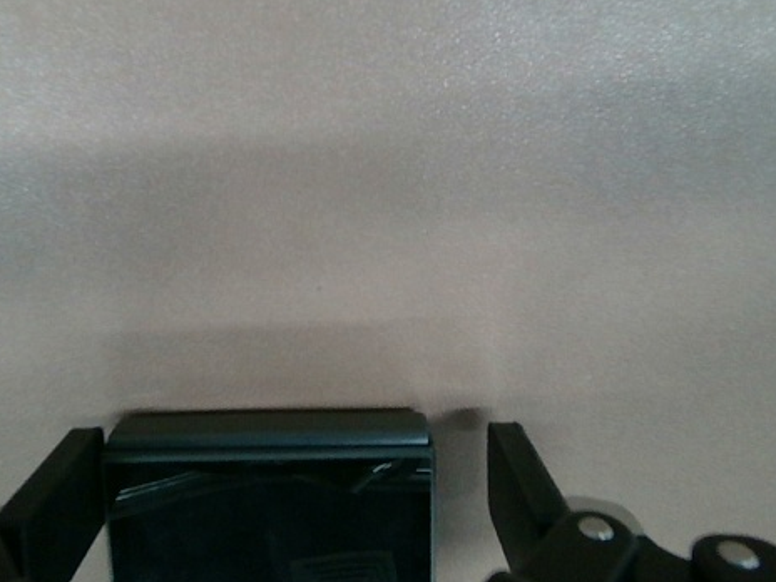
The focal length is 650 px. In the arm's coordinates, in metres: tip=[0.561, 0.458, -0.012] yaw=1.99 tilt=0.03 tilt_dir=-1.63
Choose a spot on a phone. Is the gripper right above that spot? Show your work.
Phone: pixel (268, 507)
Where the gripper would land: (297, 437)
Gap right in the image ≈ -0.004 m
Gap up in the image ≈ -0.004 m
Image right, in the arm's axes = (cos(yaw), sin(yaw)) = (cos(1.99), sin(1.99)) = (-0.407, 0.913)
Image up, in the arm's axes = (-sin(yaw), cos(yaw)) = (-0.913, -0.407)
Move = gap right × image right + gap up × image up = -0.004 × (-0.407, 0.913) + (-0.004) × (-0.913, -0.407) = (0.005, -0.002) m
Target = tip + move = (0.561, 0.458) + (0.005, -0.002) = (0.566, 0.456) m
Length of the move = √(0.005² + (-0.002)²) = 0.005 m
Lined up (within 0.02 m)? 0.005 < 0.02, so yes
